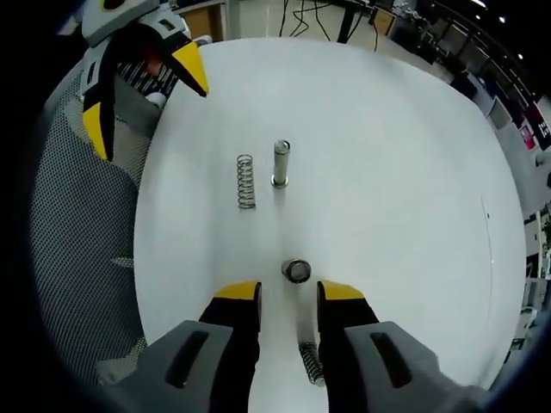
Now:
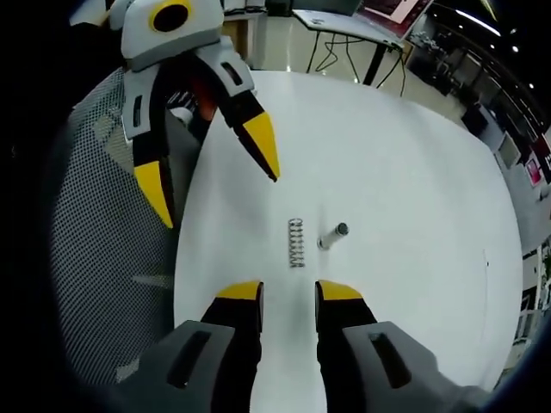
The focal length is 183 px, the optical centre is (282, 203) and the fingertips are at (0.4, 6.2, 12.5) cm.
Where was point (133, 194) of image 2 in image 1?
[96, 169]
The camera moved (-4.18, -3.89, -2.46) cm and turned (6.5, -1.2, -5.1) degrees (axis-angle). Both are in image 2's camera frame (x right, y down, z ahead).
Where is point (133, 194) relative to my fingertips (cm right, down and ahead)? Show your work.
Same point in image 1: (96, 169)
Lens distortion: too large to triangulate
Depth by eye: about 15.9 cm
Right of the camera: about -17.1 cm
Down from the camera: about -1.0 cm
Offset = (right, down, depth) - fingertips = (-17.1, -1.0, 15.9) - (0.4, 6.2, 12.5) = (-17.5, -7.2, 3.4) cm
Would closing now pinch that exact spot? no
